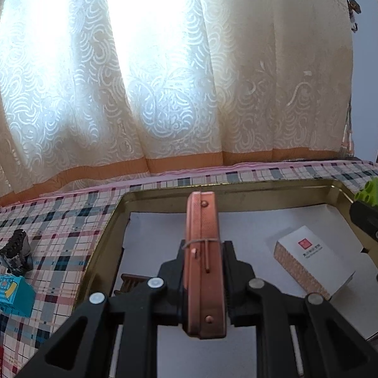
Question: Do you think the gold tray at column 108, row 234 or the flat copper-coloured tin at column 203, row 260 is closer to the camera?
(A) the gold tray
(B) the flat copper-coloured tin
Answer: (B) the flat copper-coloured tin

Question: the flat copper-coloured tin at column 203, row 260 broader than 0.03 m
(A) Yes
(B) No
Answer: (B) No

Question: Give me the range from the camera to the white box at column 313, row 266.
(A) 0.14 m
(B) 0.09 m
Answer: (A) 0.14 m

